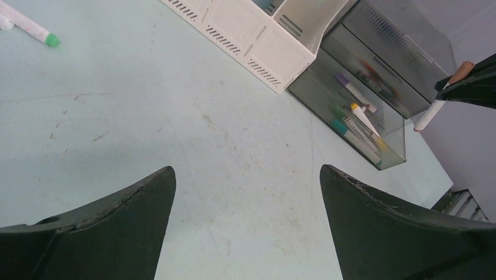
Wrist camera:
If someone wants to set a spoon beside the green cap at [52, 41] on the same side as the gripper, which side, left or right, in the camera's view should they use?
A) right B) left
A
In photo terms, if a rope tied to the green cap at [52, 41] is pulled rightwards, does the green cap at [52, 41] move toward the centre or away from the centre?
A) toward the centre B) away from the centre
A
